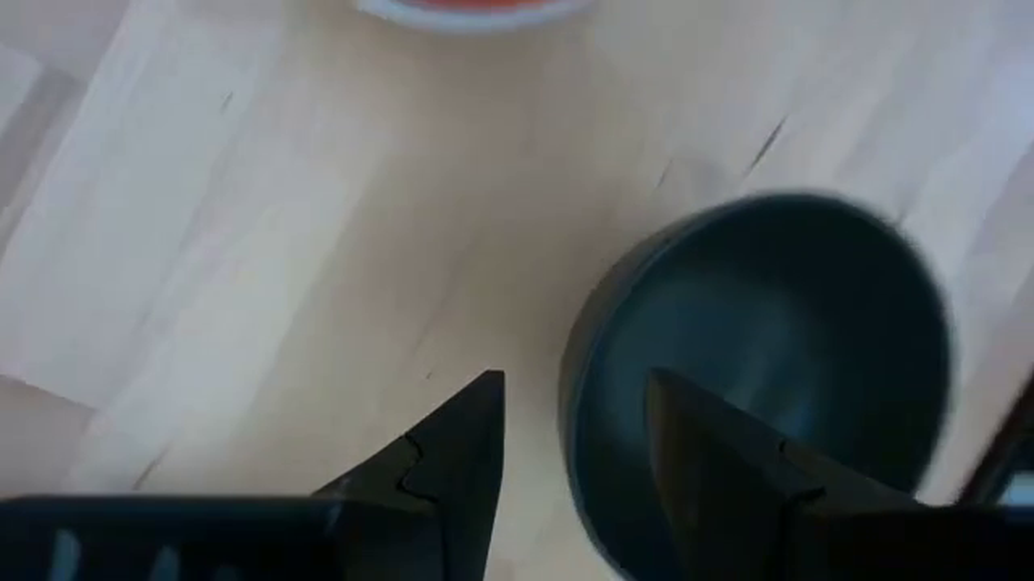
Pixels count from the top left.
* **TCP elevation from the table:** 118 millimetres
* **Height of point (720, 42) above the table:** 0 millimetres
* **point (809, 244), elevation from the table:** 50 millimetres
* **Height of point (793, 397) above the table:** 29 millimetres
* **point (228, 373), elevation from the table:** 0 millimetres
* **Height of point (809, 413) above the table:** 35 millimetres
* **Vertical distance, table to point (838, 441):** 49 millimetres
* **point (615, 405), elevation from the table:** 18 millimetres
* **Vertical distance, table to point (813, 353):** 31 millimetres
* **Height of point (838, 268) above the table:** 51 millimetres
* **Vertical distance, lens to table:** 217 millimetres
